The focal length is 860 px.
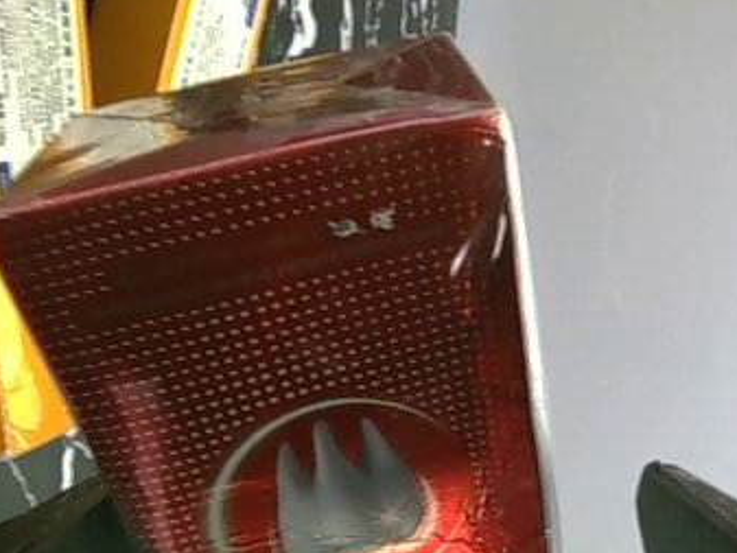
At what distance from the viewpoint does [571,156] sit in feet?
2.347

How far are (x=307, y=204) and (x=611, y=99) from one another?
658 millimetres

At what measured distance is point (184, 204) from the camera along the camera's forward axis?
86mm

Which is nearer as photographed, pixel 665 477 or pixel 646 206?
pixel 665 477

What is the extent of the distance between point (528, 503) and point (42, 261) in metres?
0.064

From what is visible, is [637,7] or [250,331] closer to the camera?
[250,331]

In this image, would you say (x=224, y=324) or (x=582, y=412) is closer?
(x=224, y=324)

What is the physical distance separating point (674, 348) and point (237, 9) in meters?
0.507

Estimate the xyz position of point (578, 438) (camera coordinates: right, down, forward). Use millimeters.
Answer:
(188, 145, 743)

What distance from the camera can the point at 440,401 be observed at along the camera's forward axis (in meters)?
0.099

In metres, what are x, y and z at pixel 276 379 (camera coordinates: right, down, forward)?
(-0.010, 0.012, 0.096)

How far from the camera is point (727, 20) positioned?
0.660m

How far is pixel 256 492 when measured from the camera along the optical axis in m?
0.102

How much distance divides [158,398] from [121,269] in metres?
0.015

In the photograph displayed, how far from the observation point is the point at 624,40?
690 millimetres

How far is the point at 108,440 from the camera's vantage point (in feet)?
0.313

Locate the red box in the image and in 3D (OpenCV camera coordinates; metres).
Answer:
(351, 495), at (-0.002, 0.027, 0.104)

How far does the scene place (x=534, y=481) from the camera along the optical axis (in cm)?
10.5
